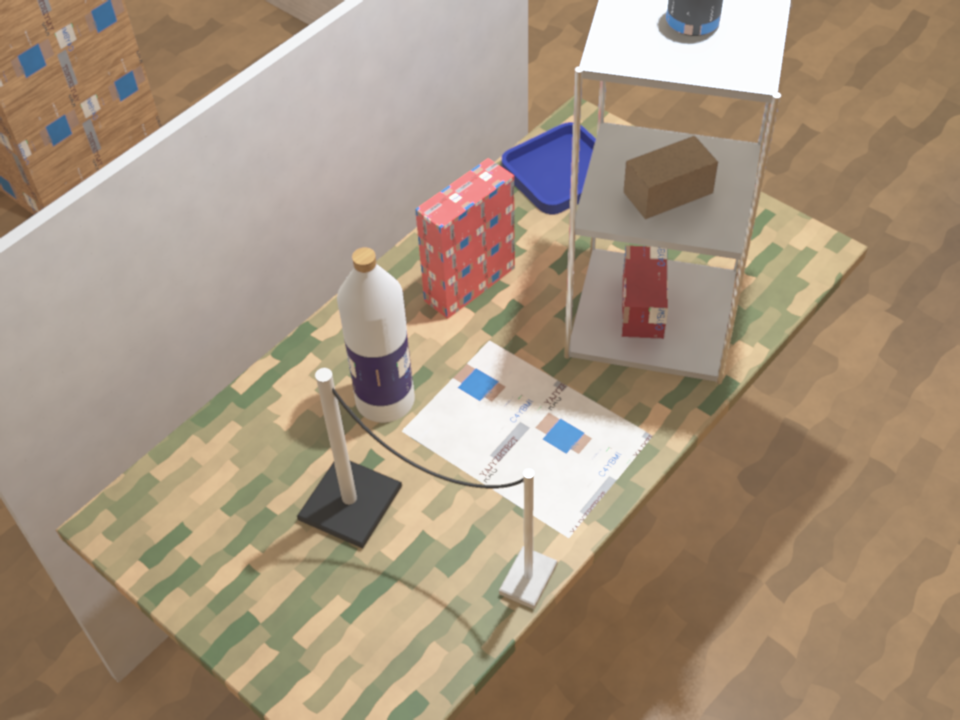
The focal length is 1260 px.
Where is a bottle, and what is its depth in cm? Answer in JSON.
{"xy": [376, 340], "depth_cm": 169.3}
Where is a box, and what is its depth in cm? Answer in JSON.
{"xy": [467, 237], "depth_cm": 186.5}
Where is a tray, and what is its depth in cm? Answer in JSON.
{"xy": [549, 167], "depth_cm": 215.9}
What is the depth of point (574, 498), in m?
1.753
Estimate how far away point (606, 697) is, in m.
2.277
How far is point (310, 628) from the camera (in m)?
1.643
